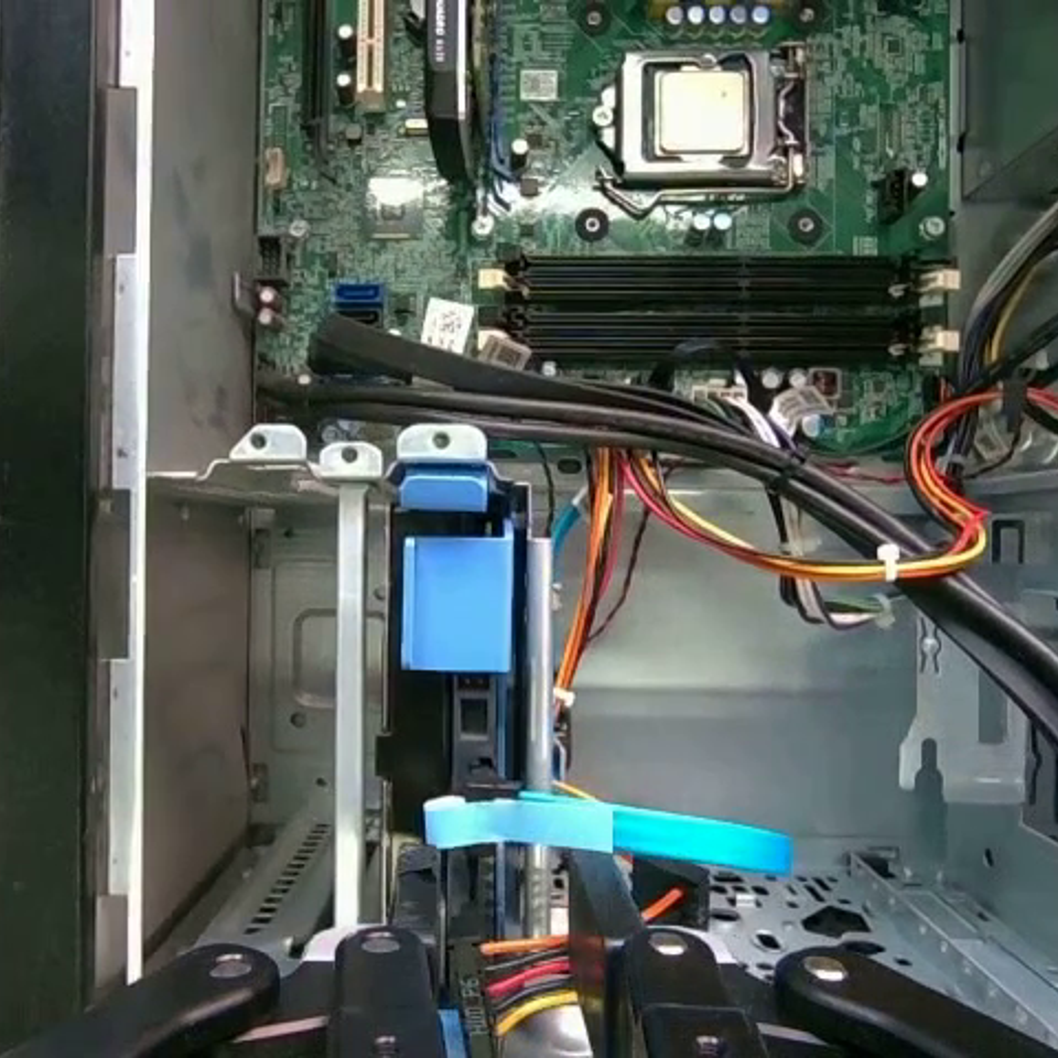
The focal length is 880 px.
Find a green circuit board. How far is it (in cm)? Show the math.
Position in the image: (362, 210)
Opposite edges: (261, 186), (948, 186)
Apparent span = 948 - 261 = 687 px
Physical span ≈ 24.4 cm
Depth = focal length * physical span / apparent span = 880 * 24.4 / 687 = 31.3 cm
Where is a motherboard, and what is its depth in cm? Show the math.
Position in the image: (609, 188)
Opposite edges: (258, 227), (948, 227)
Apparent span = 948 - 258 = 690 px
Physical span ≈ 24.4 cm
Depth = focal length * physical span / apparent span = 880 * 24.4 / 690 = 31.1 cm
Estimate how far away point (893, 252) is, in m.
0.303
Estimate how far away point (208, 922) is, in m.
0.237
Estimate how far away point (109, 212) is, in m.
0.162
